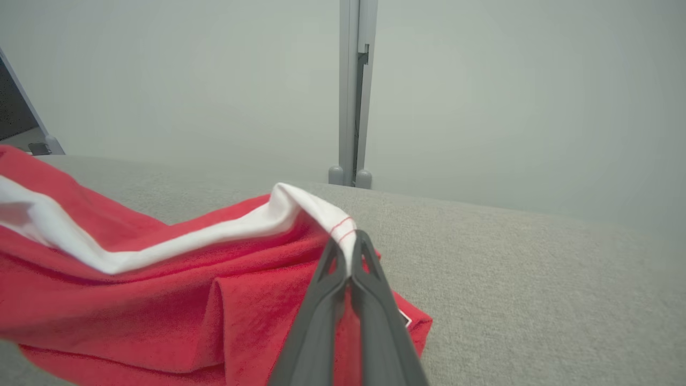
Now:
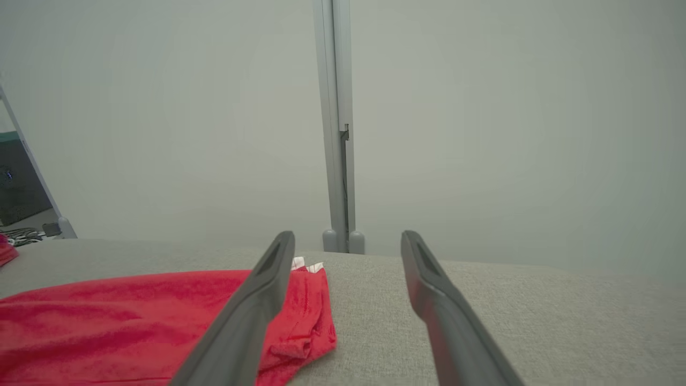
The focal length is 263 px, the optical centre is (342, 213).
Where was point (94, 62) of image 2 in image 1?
out of view
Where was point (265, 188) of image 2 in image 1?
[269, 115]
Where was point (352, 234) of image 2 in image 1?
[360, 172]
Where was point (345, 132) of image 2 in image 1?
[364, 54]
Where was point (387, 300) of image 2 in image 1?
[409, 234]
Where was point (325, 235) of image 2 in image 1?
[331, 171]
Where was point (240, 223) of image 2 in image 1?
[241, 152]
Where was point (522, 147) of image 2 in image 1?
[555, 91]
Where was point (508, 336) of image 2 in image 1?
[531, 276]
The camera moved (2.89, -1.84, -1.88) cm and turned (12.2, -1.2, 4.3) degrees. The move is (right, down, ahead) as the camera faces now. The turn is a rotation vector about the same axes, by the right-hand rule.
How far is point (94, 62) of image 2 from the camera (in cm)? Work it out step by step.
Same point in image 1: out of view, so can't triangulate
Depth by eye ≈ 64.5 cm
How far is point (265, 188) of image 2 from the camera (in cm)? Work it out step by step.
Same point in image 1: (269, 115)
Lens distortion: small
Corrected for the turn = (269, 115) rotated by (-12.2, 1.2, -4.3) degrees = (274, 180)
Shift in x = 274 - 265 = 9 px, too small to triangulate
Depth by eye ≈ 69.1 cm
